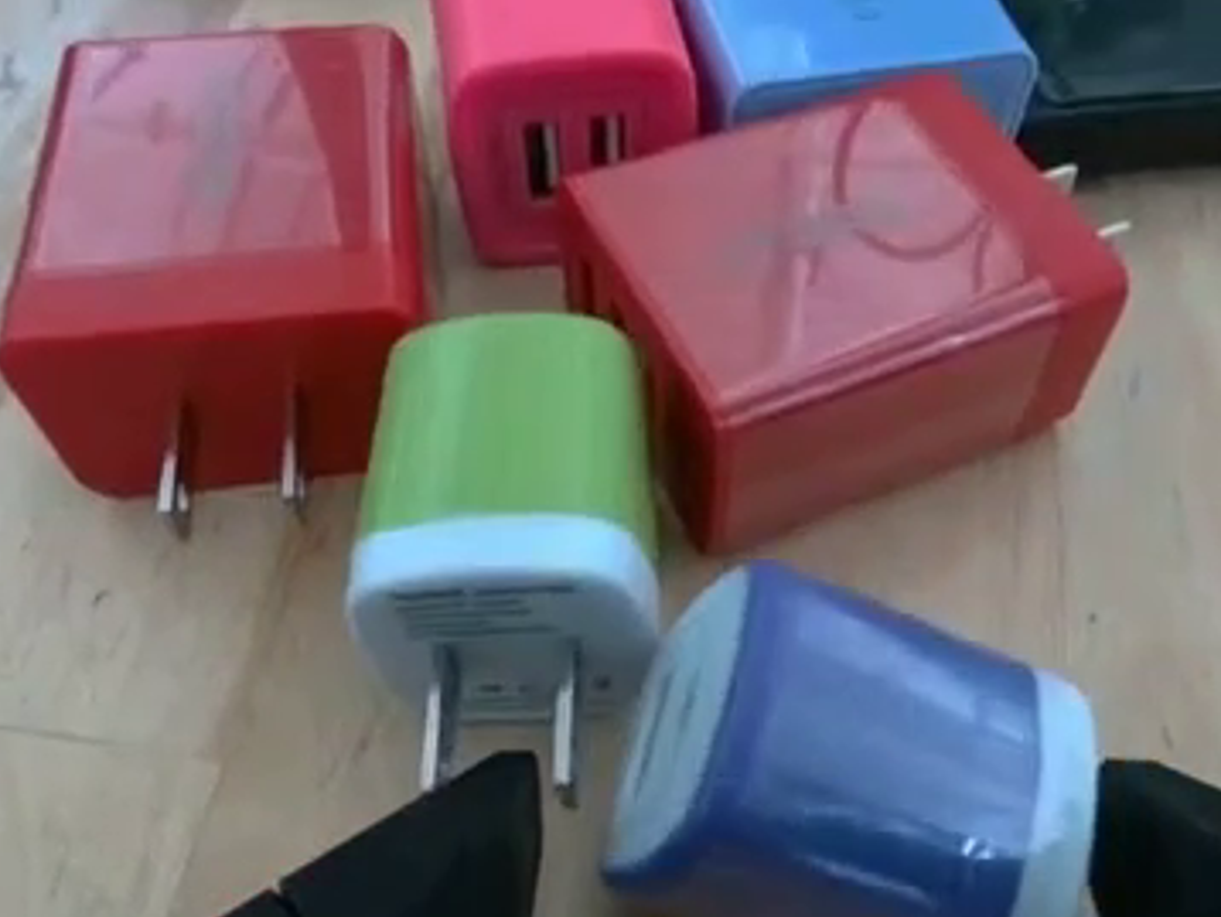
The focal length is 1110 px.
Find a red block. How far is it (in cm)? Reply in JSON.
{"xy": [850, 274], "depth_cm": 13.0}
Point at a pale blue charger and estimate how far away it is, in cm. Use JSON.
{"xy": [799, 42], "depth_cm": 15.1}
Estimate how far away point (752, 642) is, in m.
0.10
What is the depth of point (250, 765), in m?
0.12
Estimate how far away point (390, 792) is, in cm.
12.0
